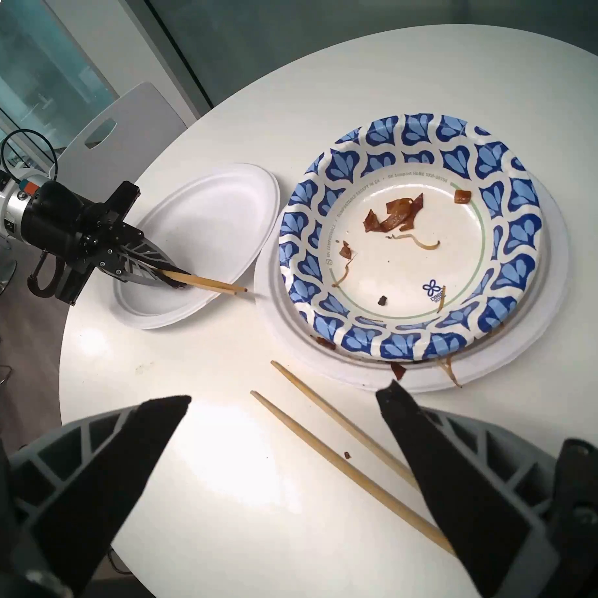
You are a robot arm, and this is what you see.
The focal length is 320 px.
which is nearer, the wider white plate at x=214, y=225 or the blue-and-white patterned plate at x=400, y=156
It's the blue-and-white patterned plate.

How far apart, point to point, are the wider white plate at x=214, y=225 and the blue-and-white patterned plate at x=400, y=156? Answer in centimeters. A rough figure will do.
My estimate is 24 cm.

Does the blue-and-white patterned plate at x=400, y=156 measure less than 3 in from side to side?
Nope.

